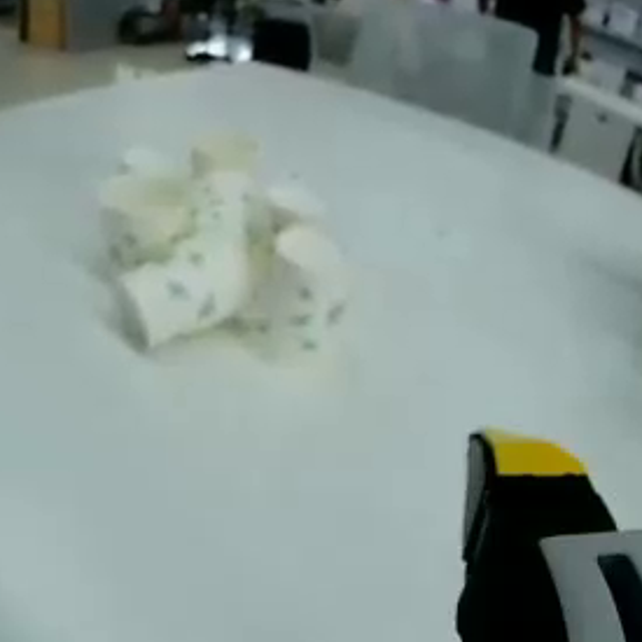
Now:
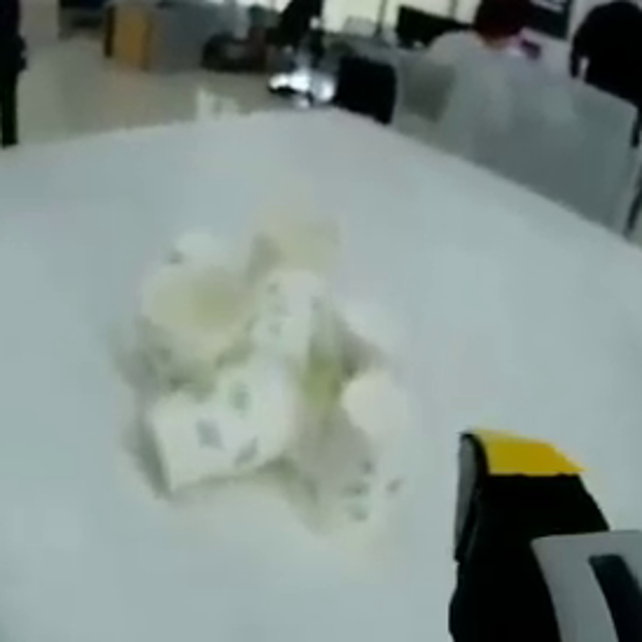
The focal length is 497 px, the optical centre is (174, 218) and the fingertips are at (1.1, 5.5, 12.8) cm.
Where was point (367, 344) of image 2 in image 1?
[293, 213]
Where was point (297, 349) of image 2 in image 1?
[236, 228]
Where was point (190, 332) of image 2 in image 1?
[146, 210]
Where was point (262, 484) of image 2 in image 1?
[220, 339]
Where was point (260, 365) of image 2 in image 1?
[207, 238]
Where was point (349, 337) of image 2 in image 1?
[277, 210]
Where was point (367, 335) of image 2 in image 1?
[292, 207]
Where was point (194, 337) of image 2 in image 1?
[151, 215]
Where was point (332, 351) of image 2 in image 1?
[264, 226]
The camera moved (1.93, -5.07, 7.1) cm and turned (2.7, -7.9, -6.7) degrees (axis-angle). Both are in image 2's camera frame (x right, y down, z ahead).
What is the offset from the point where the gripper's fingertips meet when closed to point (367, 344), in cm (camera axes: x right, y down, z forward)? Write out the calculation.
In image 1: (293, 213)
Lens distortion: too large to triangulate
Depth by eye: about 27.3 cm
Right of the camera: about 11.5 cm
Down from the camera: about 7.5 cm
From the fingertips = (right, down, depth) - fingertips = (11.5, 7.5, 27.3) - (1.1, 5.5, 12.8) = (10.4, 2.0, 14.5) cm
Between the fingers? no
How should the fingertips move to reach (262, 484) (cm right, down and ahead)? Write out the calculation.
In image 1: (220, 339)
Lens distortion: too large to triangulate
Depth by eye: about 26.8 cm
Right of the camera: about 5.4 cm
Down from the camera: about 16.2 cm
From the fingertips = (right, down, depth) - fingertips = (5.4, 16.2, 26.8) - (1.1, 5.5, 12.8) = (4.3, 10.7, 14.0) cm
Between the fingers? no
